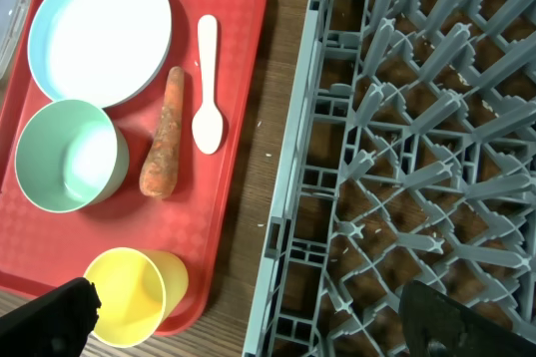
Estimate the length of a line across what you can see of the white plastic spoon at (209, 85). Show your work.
True span ≈ 15.5 cm
Edges: (205, 154), (213, 17)
Span in the image = √((213 - 205)² + (154 - 17)²) = 137 px
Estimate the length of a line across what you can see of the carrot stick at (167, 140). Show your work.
True span ≈ 13.2 cm
Edges: (154, 196), (183, 78)
Span in the image = √((183 - 154)² + (196 - 78)²) = 122 px
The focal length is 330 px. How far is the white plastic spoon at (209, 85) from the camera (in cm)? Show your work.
Depth = focal length × true span / span in the image = 330 × 15.5 / 137 = 37.3 cm
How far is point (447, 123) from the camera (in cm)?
30.0
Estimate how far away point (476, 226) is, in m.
0.293
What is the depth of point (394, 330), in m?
0.292
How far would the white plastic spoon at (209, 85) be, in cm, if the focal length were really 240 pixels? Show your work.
Depth = focal length × true span / span in the image = 240 × 15.5 / 137 = 27.2 cm
